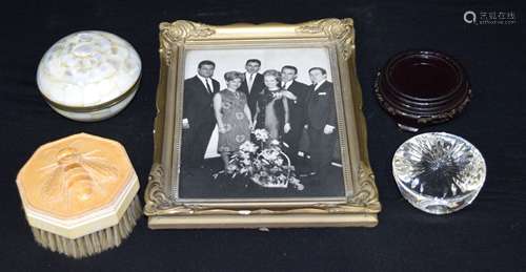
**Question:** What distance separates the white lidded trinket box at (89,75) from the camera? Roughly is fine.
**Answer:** about 129 centimetres

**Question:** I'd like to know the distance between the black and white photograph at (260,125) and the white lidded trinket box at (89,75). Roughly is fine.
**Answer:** about 19 centimetres

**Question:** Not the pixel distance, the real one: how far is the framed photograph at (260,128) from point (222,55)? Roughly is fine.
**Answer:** about 11 centimetres

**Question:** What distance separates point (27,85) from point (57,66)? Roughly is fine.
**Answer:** about 10 centimetres

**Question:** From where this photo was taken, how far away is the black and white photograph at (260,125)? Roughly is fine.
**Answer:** about 132 centimetres

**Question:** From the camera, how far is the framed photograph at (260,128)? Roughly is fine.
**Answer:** about 132 centimetres

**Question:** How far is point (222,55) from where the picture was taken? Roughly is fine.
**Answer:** about 138 centimetres

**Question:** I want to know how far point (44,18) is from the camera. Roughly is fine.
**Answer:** about 145 centimetres

